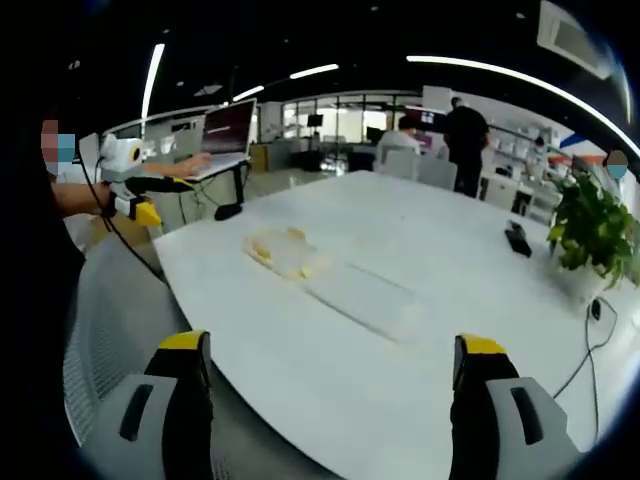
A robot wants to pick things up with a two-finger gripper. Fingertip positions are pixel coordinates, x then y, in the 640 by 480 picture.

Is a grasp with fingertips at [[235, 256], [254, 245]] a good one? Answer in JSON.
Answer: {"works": false, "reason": "misses"}

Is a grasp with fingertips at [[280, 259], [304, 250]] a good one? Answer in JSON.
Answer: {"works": false, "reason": "misses"}

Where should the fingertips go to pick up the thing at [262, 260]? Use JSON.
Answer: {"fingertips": [[250, 260], [278, 257]]}

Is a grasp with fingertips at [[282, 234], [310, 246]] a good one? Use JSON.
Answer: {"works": true}

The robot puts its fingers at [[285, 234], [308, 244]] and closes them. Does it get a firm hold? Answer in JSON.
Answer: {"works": true}

